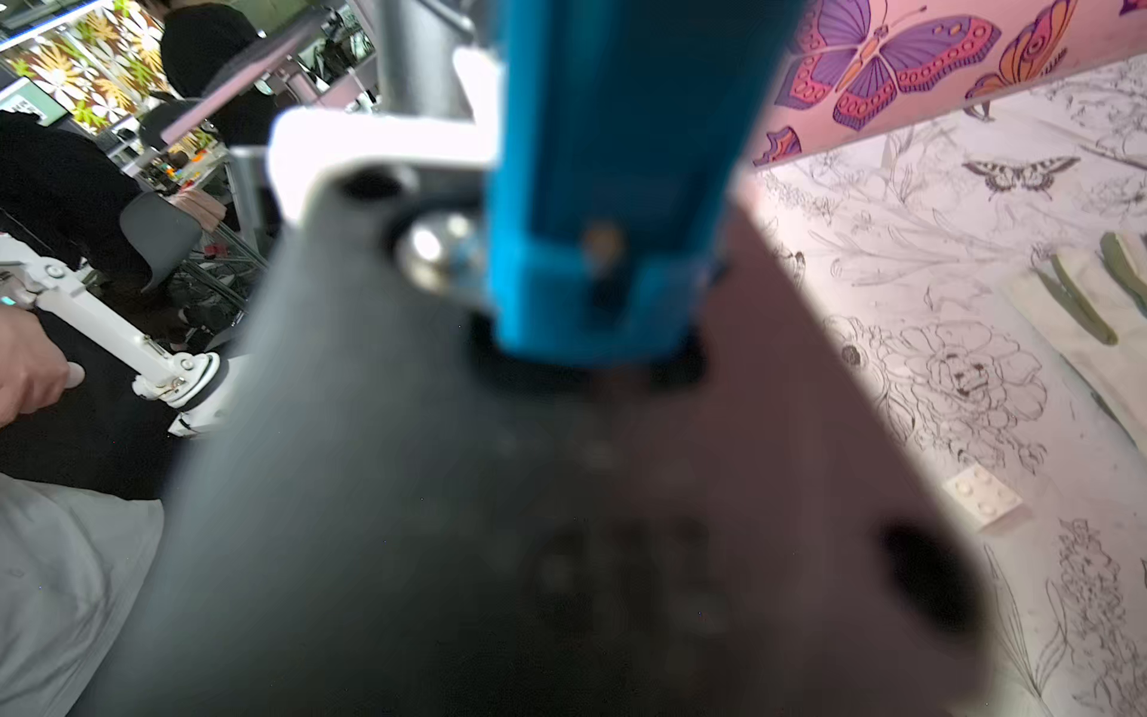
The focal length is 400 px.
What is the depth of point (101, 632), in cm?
60.0
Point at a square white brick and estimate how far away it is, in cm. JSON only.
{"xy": [984, 500], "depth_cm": 29.3}
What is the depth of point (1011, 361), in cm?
35.0
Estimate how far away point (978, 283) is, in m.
0.40
